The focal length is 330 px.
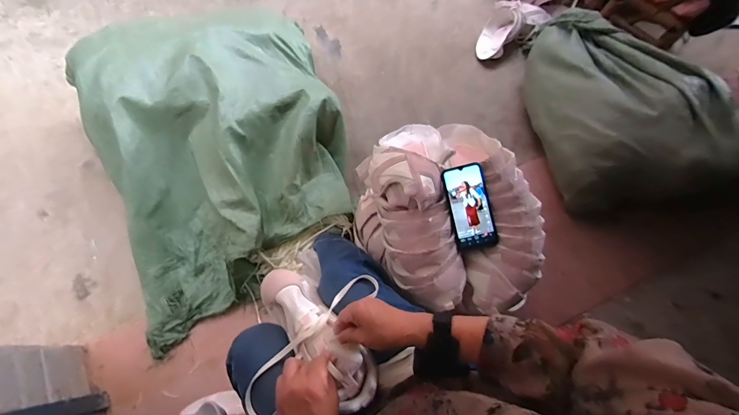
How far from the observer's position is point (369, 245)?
0.833 metres

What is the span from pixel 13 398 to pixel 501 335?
2.981ft

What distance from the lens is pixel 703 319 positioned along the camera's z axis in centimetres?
104.0

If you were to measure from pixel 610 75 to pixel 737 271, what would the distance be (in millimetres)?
742

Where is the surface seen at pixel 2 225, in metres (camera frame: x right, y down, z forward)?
(-1.164, 0.058, 1.048)

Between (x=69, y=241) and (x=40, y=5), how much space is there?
4.158ft

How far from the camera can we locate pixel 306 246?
921 millimetres

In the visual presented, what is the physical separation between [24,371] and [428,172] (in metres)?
0.920

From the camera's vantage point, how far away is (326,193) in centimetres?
95.6

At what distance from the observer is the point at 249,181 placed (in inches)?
35.86

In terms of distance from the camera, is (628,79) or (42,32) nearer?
(628,79)

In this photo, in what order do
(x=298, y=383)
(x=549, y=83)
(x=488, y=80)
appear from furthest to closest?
(x=488, y=80)
(x=549, y=83)
(x=298, y=383)

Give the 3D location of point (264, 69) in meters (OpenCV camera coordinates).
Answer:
(-0.302, -0.398, 0.953)

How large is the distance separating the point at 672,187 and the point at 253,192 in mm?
1250

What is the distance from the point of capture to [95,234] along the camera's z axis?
41.12 inches

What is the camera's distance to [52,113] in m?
1.231

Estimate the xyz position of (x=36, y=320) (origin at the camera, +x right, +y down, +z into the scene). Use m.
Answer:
(-0.917, 0.311, 0.913)

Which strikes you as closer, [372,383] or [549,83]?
[372,383]

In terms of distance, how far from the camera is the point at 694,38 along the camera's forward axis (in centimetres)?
161.3

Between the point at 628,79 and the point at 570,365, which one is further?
the point at 628,79

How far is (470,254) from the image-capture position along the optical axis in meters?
0.670

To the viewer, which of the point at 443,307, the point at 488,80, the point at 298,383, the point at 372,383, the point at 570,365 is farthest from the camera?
the point at 488,80

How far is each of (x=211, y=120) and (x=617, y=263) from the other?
4.293 feet
